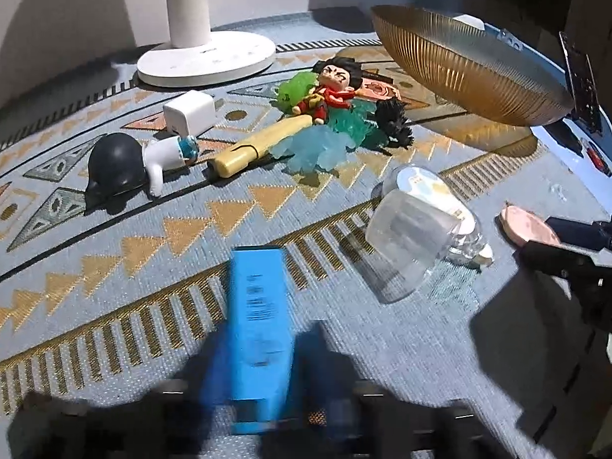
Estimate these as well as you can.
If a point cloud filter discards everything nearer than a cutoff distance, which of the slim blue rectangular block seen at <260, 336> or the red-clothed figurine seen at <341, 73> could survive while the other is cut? The red-clothed figurine.
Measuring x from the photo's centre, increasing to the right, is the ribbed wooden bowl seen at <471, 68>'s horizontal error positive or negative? Positive.
